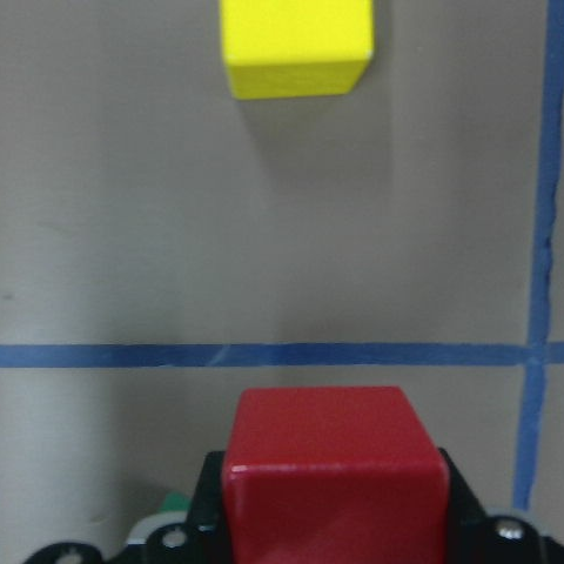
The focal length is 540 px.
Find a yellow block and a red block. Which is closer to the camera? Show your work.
Yellow block: pixel (284, 47), depth ≈ 17.8 cm
Red block: pixel (334, 478), depth ≈ 12.2 cm
Comparison: 12.2 < 17.8
Closer: red block
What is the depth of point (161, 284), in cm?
23.3
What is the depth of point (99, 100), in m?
0.225
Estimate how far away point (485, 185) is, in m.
0.232
